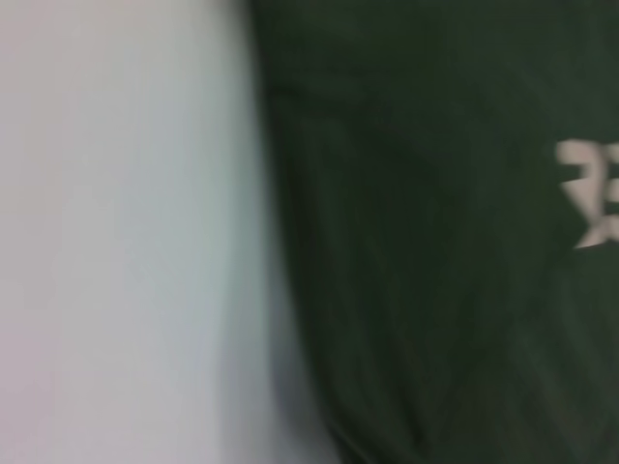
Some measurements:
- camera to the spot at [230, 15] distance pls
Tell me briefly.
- The distance between the lens and the spot at [230, 15] is 23.5 centimeters.
